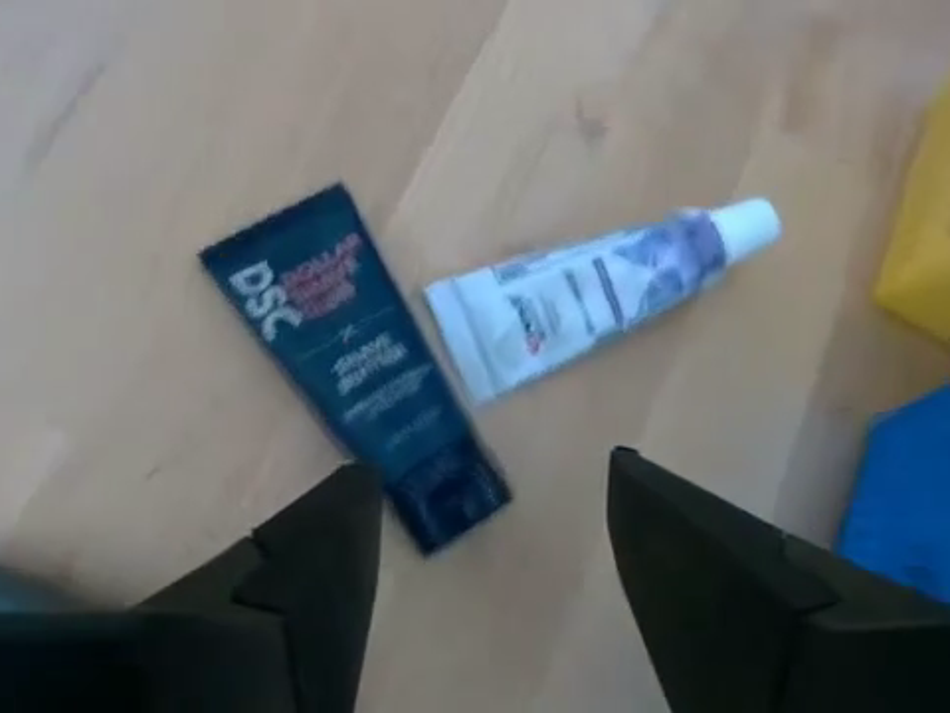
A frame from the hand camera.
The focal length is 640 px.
1. To come in line with the stationary gripper, must the navy shave-butter tube at 299,274 move to the left? (yes/no)
no
2. Keeping the white tube at 529,309 still, would the gripper need to go left to be in line with it? (yes/no)
no
3. If the camera-carrying gripper advances 5 in, do the fingertips stop short of the point even with the white tube at 529,309? (yes/no)
no
